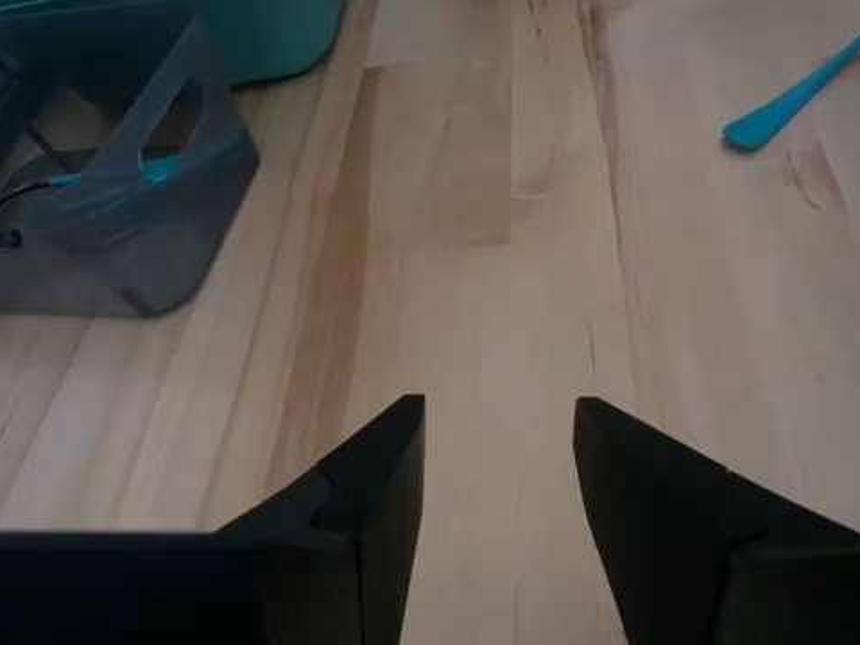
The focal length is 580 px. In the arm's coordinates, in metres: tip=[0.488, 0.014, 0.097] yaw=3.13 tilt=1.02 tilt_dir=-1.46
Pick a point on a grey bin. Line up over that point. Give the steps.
Grey bin: at (120, 233)
Going straight down, the gripper lands at: (551, 570)
Error right in the picture ≈ -0.159 m
Error up in the picture ≈ 0.125 m
Picture right, in the arm's axes = (cos(yaw), sin(yaw)) = (cos(3.13), sin(3.13)) = (-1.000, 0.012)
Picture up, in the arm's axes = (-sin(yaw), cos(yaw)) = (-0.012, -1.000)
Move = error right × picture right + error up × picture up = -0.159 × (-1.000, 0.012) + 0.125 × (-0.012, -1.000) = (0.158, -0.127) m
Target = tip + move = (0.488, 0.014) + (0.158, -0.127) = (0.646, -0.113) m
Distance to move = √(0.158² + (-0.127)²) = 0.203 m
Lined up already (within 0.02 m)? 0.203 ≥ 0.02, so no
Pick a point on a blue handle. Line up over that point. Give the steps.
Blue handle: at (749, 133)
Going straight down, the gripper lands at: (551, 570)
Error right in the picture ≈ 0.111 m
Error up in the picture ≈ 0.181 m
Picture right, in the arm's axes = (cos(yaw), sin(yaw)) = (cos(3.13), sin(3.13)) = (-1.000, 0.012)
Picture up, in the arm's axes = (-sin(yaw), cos(yaw)) = (-0.012, -1.000)
Move = error right × picture right + error up × picture up = 0.111 × (-1.000, 0.012) + 0.181 × (-0.012, -1.000) = (-0.113, -0.180) m
Target = tip + move = (0.488, 0.014) + (-0.113, -0.180) = (0.375, -0.166) m
Distance to move = √((-0.113)² + (-0.180)²) = 0.213 m
Lined up already (within 0.02 m)? 0.213 ≥ 0.02, so no
